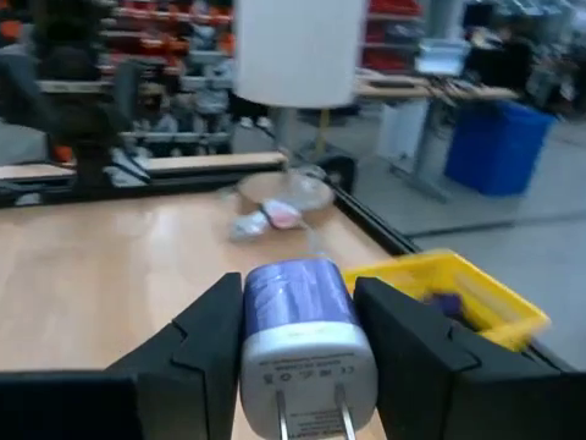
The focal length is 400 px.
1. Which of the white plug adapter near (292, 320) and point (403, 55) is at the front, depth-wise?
The white plug adapter near (292, 320).
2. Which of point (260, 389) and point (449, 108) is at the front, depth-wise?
Point (260, 389).
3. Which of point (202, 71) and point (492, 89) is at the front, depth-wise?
Point (202, 71).
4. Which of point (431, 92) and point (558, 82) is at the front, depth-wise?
Point (431, 92).
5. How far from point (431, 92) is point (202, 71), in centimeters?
143 cm.
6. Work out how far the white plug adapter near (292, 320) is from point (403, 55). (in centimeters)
441 cm.
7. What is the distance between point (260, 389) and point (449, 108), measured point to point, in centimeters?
341 cm.
